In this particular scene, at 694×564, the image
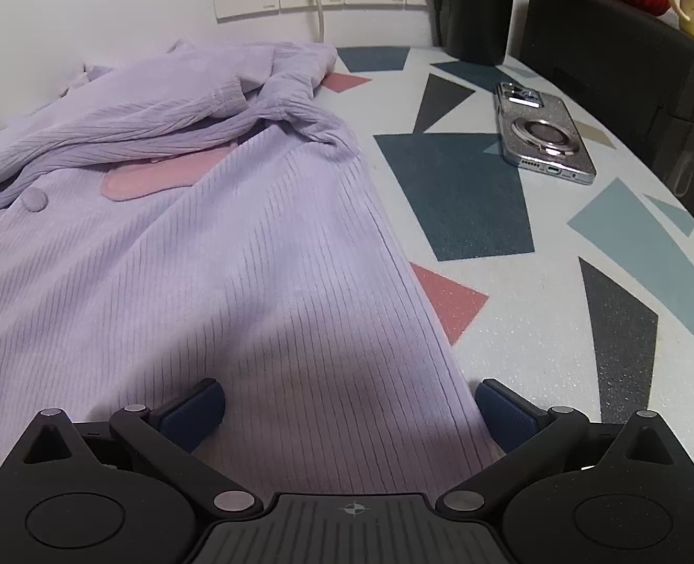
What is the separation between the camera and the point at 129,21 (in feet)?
1.257

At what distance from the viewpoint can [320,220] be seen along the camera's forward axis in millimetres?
203

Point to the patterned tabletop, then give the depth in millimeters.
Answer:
(552,295), 187 millimeters

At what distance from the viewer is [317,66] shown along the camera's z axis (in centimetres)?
33.0

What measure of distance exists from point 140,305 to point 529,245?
0.692 ft

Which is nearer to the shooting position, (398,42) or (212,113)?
(212,113)

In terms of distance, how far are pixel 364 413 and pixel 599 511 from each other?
0.333ft

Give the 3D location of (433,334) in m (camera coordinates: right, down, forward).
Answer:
(0.035, 0.021, 0.157)

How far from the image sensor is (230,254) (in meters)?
0.186

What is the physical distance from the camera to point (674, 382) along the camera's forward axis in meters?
0.148

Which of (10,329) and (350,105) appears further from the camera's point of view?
(350,105)

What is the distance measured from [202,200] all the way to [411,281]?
0.417 feet

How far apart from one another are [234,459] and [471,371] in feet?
0.338

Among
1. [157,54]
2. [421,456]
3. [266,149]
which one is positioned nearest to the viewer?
[421,456]

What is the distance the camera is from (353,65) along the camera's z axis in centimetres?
41.8

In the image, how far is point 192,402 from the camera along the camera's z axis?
0.108m

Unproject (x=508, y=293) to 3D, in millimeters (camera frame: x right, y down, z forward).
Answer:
(82, 6, 188)

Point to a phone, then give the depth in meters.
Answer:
[544, 133], 0.284 meters

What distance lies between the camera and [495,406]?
0.120 metres
